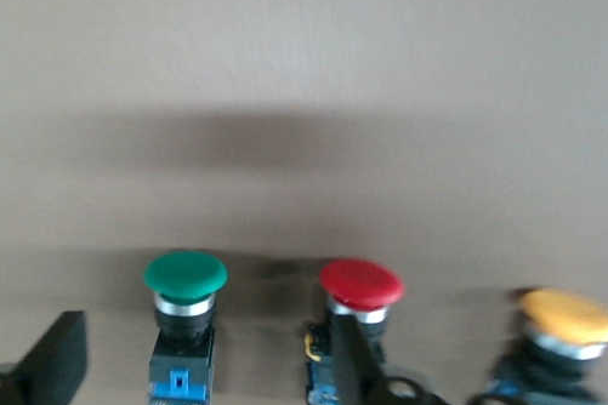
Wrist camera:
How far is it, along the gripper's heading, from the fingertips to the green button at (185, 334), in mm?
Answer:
About 54 mm.
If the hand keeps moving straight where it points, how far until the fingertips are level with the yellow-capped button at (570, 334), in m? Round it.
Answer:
About 0.05 m.
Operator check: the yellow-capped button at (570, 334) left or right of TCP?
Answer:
Right.
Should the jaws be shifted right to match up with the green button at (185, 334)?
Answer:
No.
